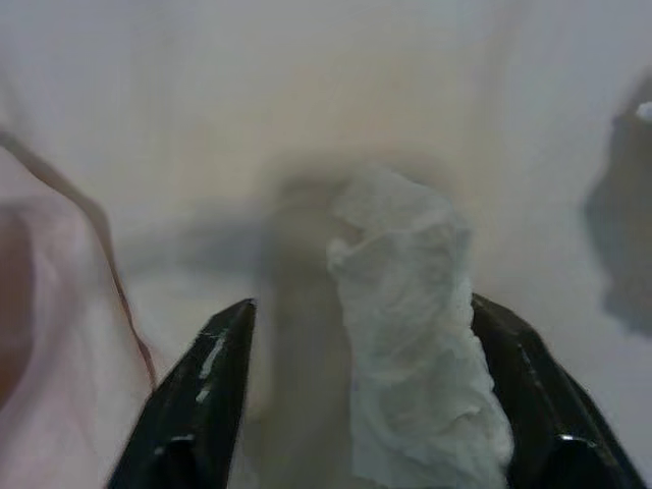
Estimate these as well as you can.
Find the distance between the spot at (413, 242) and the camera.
8.8 centimeters.
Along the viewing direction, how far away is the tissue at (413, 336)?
8.3 centimeters.
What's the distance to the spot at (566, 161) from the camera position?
10.2 centimeters.
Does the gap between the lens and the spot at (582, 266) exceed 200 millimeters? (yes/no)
No.
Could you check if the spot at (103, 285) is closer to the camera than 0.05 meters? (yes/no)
No.
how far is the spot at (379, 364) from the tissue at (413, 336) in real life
0.9 centimeters.
